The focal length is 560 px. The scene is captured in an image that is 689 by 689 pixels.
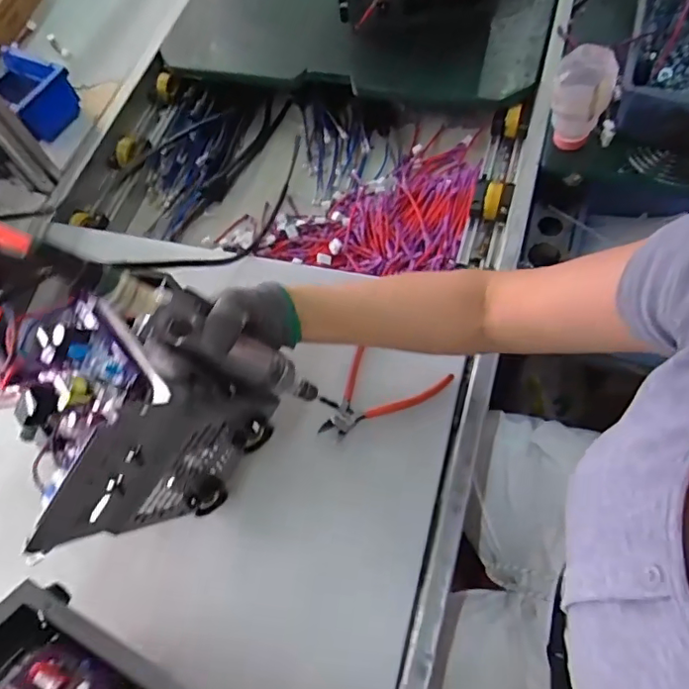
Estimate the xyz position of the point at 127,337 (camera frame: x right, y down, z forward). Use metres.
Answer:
(-0.176, -0.006, 0.457)

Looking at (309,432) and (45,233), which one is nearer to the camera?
(309,432)

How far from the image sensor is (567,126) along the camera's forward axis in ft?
2.191

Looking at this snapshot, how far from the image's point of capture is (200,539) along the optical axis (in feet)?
1.956

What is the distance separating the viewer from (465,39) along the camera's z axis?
35.02 inches

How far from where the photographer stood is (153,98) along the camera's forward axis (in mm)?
938

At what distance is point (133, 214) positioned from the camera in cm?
86.3

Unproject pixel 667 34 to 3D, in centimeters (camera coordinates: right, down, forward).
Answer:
(40.8, -39.1, 71.2)

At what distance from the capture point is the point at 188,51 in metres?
0.873

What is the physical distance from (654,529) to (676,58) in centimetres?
65.0

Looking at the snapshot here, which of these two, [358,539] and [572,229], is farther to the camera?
[572,229]

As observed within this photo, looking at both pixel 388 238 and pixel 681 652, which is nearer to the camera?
pixel 681 652

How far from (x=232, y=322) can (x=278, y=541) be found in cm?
28.9

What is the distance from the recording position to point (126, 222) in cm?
85.4

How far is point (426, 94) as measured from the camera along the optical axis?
82.9 cm

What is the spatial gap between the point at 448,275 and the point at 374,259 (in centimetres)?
25.7

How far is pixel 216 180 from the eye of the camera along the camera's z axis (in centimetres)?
82.8

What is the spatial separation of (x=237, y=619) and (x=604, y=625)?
40.3cm

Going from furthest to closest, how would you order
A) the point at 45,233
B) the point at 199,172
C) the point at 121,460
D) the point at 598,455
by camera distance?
the point at 199,172 > the point at 45,233 > the point at 121,460 > the point at 598,455

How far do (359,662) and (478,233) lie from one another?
1.756 feet

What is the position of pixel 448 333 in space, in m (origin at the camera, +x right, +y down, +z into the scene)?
(0.093, -0.010, 0.501)

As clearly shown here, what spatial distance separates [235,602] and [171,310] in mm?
337

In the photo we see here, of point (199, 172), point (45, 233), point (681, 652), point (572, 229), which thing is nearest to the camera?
point (681, 652)
